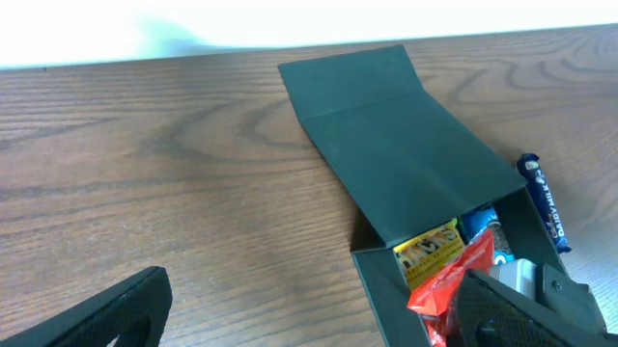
1. Horizontal alignment with the lid @ (x=419, y=172) requires moving which way, left or right? Reply in plain English.
My answer: right.
2. Determine the axial distance between the fingertips and the lid @ (x=419, y=172). Reply in plain English.
Roughly 0.236 m.
